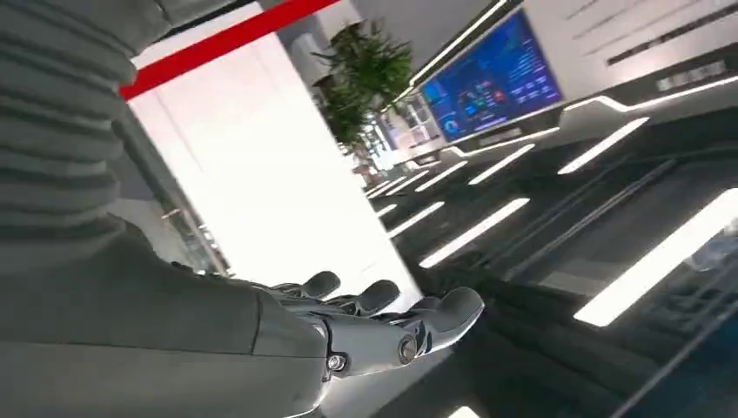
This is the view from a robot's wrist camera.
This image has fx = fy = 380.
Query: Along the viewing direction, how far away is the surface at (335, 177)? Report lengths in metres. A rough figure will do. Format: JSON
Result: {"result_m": 2.6}
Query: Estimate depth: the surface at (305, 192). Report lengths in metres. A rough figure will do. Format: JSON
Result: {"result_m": 2.5}
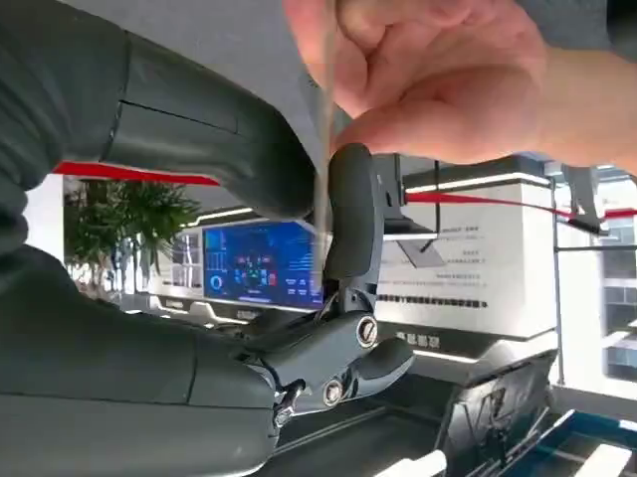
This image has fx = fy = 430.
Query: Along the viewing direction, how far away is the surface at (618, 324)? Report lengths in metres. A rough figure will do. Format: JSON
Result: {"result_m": 5.3}
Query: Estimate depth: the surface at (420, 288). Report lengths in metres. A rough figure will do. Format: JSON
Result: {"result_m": 6.1}
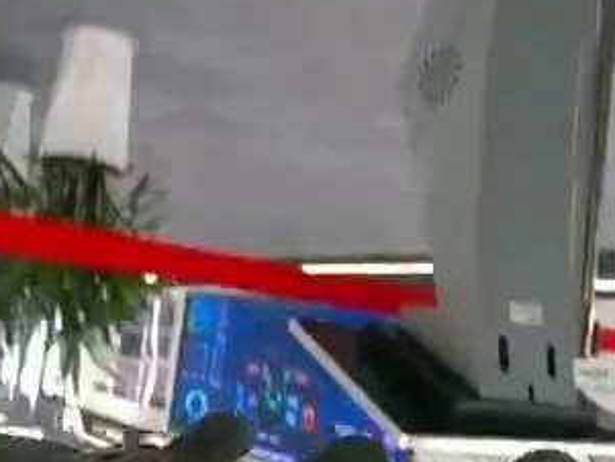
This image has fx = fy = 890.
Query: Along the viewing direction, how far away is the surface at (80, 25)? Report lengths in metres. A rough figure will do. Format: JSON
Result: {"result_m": 2.9}
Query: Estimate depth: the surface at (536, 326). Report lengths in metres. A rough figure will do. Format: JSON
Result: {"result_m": 1.3}
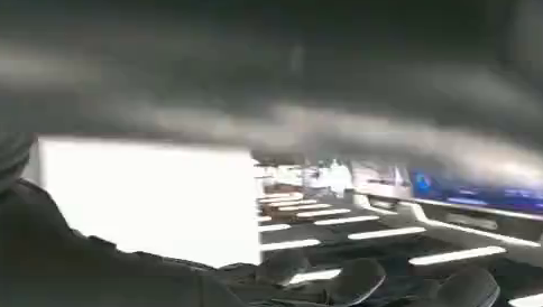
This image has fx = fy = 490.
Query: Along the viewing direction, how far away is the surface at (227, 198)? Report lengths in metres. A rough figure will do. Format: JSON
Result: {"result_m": 2.6}
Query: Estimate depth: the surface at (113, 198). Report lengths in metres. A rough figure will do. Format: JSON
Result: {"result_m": 2.5}
